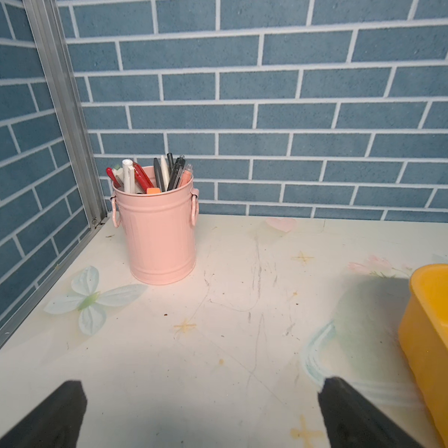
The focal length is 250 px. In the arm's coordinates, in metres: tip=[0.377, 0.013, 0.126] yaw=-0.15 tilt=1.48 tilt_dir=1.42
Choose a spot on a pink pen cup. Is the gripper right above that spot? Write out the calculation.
Pink pen cup: pixel (159, 233)
Where the gripper would land: below the image
Gap right in the image ≈ -0.049 m
Gap up in the image ≈ 0.194 m
Image right, in the arm's axes = (cos(yaw), sin(yaw)) = (cos(-0.15), sin(-0.15)) = (0.989, -0.149)
Image up, in the arm's axes = (-sin(yaw), cos(yaw)) = (0.149, 0.989)
Move = gap right × image right + gap up × image up = -0.049 × (0.989, -0.149) + 0.194 × (0.149, 0.989) = (-0.020, 0.199) m
Goal = tip + move = (0.377, 0.013) + (-0.020, 0.199) = (0.357, 0.212) m
Distance to move = √((-0.020)² + 0.199²) = 0.200 m
Lined up (within 0.02 m)? 0.200 ≥ 0.02, so no
